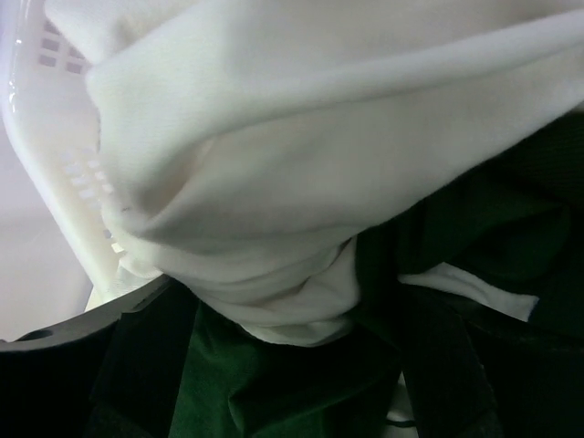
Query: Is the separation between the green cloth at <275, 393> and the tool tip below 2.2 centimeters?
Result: No
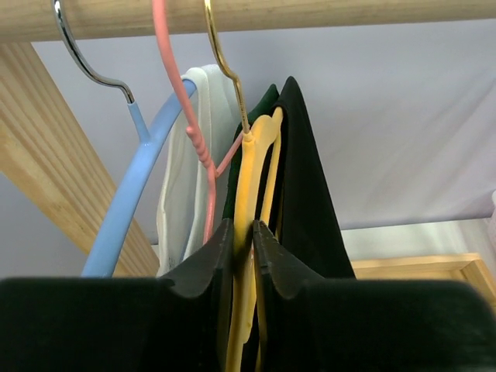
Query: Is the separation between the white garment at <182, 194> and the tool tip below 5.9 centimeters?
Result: No
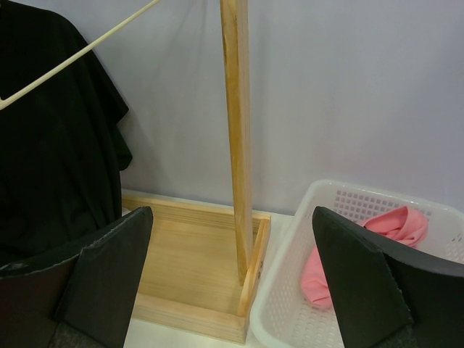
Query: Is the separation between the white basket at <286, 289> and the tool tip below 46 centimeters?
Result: Yes
